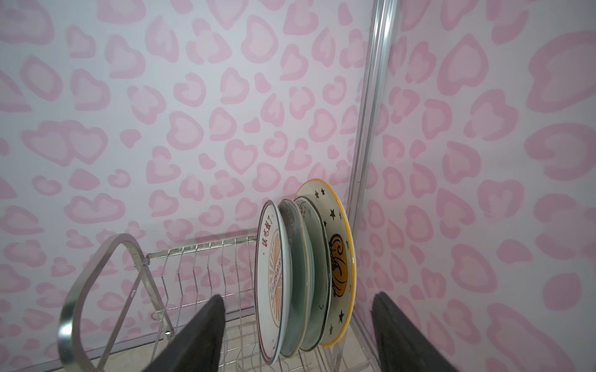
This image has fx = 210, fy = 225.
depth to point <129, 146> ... 407mm
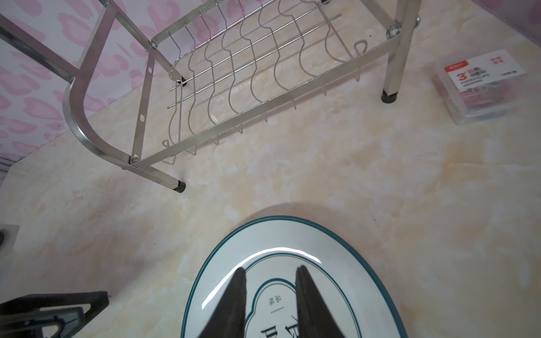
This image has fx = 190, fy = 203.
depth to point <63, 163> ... 472mm
